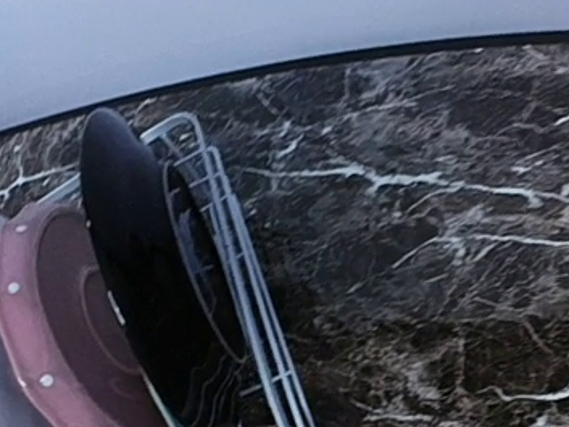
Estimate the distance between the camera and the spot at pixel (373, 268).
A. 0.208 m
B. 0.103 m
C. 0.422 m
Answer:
C
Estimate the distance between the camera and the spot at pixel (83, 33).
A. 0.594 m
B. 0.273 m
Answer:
A
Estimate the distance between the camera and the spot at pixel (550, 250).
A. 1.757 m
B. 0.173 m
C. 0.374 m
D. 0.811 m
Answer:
C
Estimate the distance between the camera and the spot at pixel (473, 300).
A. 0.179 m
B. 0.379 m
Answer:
B
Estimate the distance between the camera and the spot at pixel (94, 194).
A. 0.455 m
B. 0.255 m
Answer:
B
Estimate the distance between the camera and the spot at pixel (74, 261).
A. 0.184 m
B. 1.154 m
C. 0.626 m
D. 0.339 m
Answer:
D
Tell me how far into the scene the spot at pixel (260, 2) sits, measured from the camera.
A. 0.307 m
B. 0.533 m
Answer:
B
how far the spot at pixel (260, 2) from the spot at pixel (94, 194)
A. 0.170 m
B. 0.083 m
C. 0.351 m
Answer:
C
